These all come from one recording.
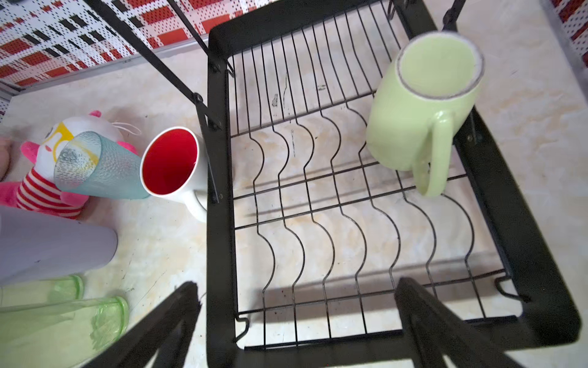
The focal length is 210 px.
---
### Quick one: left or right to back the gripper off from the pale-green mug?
left

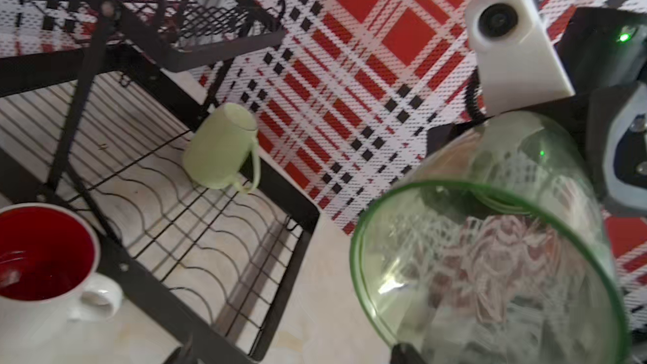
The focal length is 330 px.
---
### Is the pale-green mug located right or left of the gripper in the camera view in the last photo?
left

